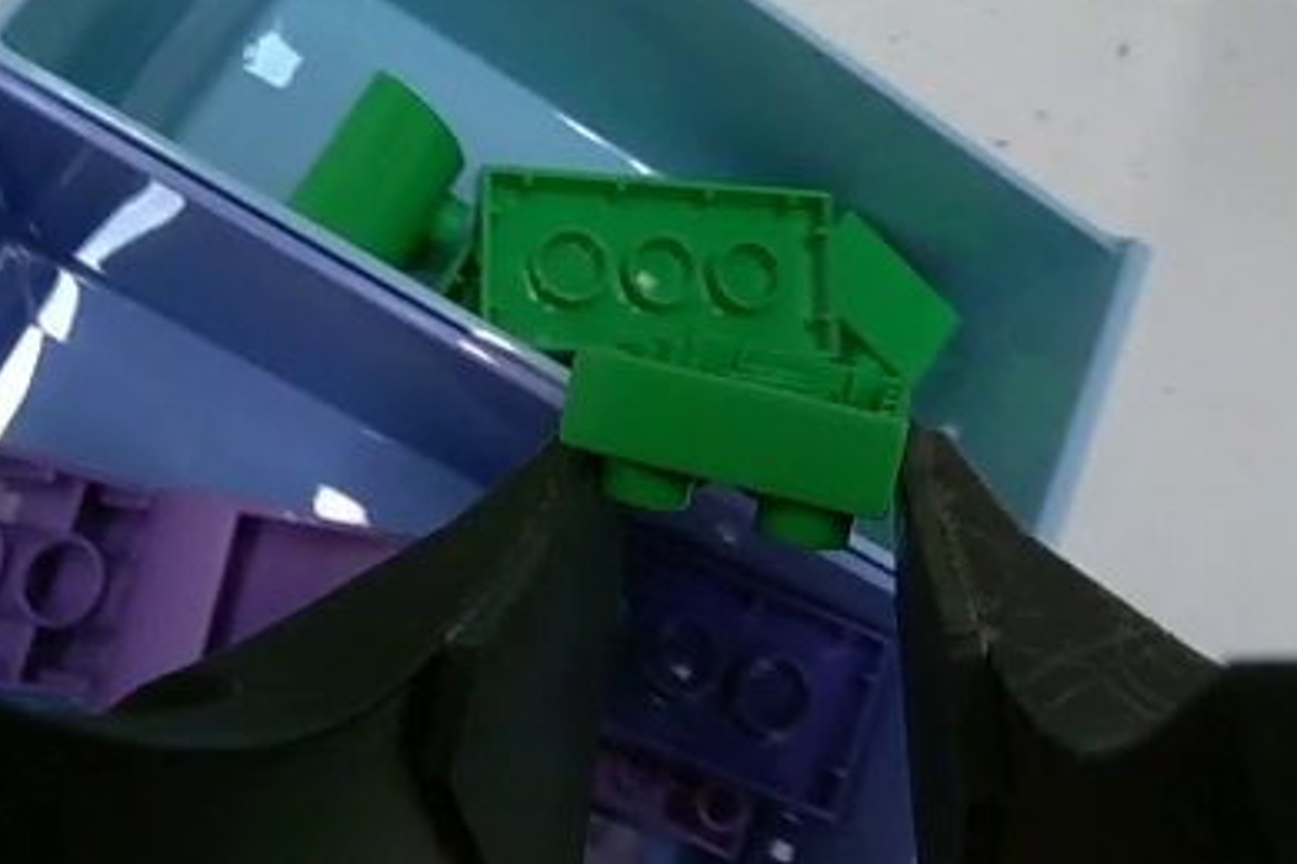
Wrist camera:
Q: Report the longest visible dimension of the green lego seen at column 598, row 261. I need it in meters. Roughly is fine. Leave out the unit.
A: 0.06
Q: I'm wondering whether the green lego seen at column 598, row 261 is less wide than 0.01 m.
A: no
